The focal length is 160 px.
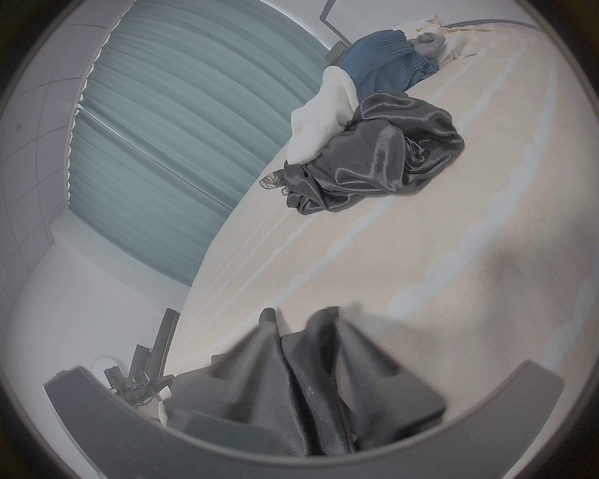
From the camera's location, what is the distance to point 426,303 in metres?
0.073

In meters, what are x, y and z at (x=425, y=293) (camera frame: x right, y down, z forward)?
(0.073, 0.031, 0.076)

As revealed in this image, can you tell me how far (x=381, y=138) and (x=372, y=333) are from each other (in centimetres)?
15.4

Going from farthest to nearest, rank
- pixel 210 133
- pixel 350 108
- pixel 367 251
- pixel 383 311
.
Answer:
pixel 210 133 → pixel 350 108 → pixel 367 251 → pixel 383 311

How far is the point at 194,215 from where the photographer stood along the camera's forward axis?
1537mm

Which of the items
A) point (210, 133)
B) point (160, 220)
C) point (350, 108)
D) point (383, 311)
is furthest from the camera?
point (160, 220)

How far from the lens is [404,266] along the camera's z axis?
0.094 meters

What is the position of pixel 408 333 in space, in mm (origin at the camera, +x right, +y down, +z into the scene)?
(61, 52, 72)

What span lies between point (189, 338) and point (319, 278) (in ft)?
1.887

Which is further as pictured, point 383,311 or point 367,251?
point 367,251

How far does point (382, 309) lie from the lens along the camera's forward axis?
0.091m

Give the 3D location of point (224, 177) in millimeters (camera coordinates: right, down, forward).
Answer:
(-708, -584, 1382)

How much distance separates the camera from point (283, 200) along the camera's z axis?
1.142ft

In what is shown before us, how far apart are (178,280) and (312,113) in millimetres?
2751

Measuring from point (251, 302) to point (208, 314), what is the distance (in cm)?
25.7

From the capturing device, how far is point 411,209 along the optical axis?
0.108 metres

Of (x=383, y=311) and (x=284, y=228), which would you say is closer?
(x=383, y=311)

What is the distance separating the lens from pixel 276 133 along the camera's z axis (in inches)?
48.43

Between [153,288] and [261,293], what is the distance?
2.631 metres

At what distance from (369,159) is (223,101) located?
153.6cm

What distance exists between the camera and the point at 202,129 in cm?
109.4

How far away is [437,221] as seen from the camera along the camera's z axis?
0.088 meters
